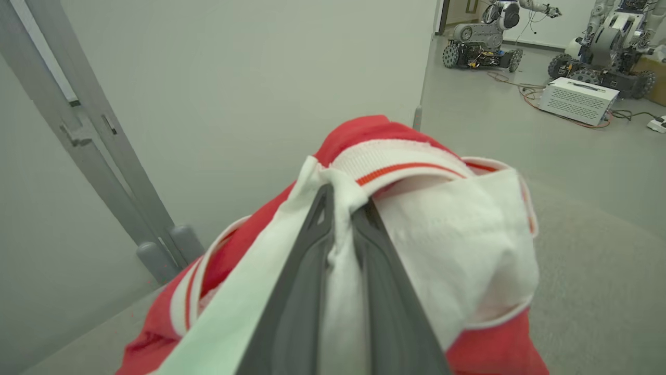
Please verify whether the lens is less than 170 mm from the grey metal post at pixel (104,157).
No.

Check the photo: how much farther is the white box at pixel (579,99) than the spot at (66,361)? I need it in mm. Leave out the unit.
1154

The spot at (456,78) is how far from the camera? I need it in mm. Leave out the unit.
2161

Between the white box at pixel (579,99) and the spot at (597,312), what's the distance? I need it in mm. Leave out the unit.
1701

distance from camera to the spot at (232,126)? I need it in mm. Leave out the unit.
547

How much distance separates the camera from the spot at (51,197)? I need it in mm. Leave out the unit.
383

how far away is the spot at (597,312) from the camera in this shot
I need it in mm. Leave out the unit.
263

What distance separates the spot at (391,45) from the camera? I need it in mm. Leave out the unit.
786

